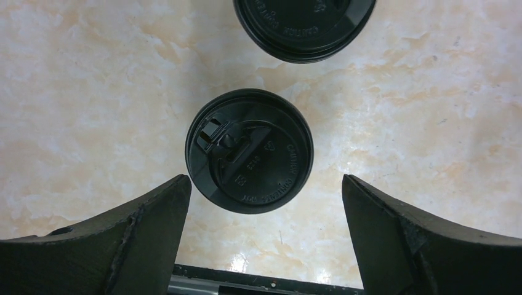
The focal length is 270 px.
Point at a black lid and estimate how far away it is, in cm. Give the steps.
Position in the image: (248, 145)
Edges: (185, 151), (312, 151)
Apparent span = 312 − 185 = 127 px
Physical span ≈ 8.6 cm
Depth = focal length × physical span ÷ apparent span = 270 × 8.6 ÷ 127 = 18.3 cm
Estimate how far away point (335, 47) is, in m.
0.166
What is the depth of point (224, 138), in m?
0.171
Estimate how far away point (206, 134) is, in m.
0.171
